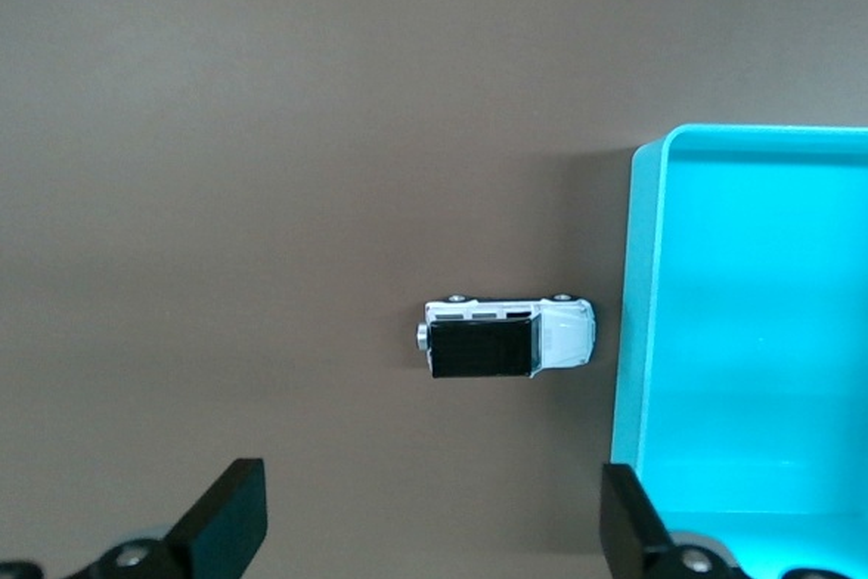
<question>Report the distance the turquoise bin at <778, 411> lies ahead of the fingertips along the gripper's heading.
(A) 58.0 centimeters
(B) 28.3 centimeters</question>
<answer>(B)</answer>
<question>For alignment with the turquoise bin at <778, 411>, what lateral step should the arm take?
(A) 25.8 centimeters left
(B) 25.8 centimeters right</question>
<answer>(B)</answer>
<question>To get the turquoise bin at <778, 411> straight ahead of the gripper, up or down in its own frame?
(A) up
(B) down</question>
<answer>(B)</answer>
